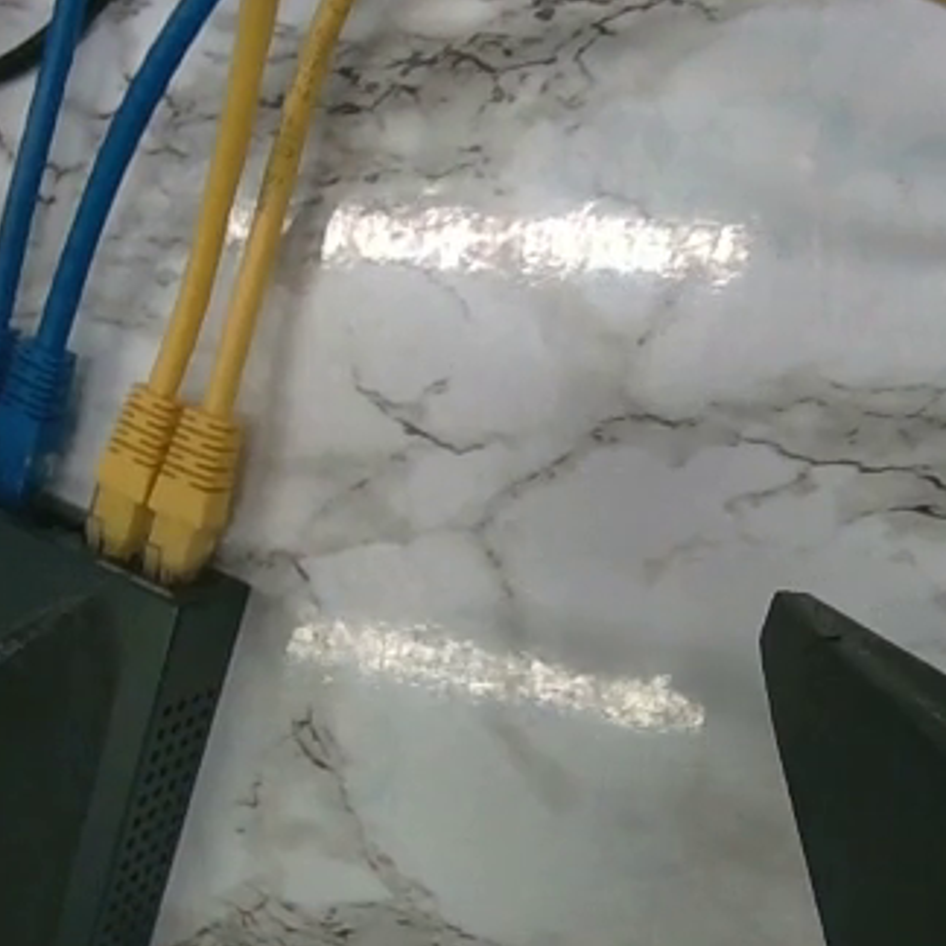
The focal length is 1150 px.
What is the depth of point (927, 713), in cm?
10.1
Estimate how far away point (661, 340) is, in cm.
20.5
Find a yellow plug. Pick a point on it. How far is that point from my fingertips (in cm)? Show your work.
Where the fingertips would meet: pixel (433, 622), depth ≈ 14.9 cm
Yellow plug: pixel (191, 500), depth ≈ 22.2 cm
Ahead = object depth − fingertip depth = 22.2 − 14.9 = 7.3 cm
Right of the fingertips ≈ -5.0 cm
Down from the fingertips ≈ -1.4 cm
Total distance = √(ahead² + right² + down²) = √(7.3² + (-5.0)² + (-1.4)²) = 9.0 cm
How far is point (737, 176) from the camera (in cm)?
19.8
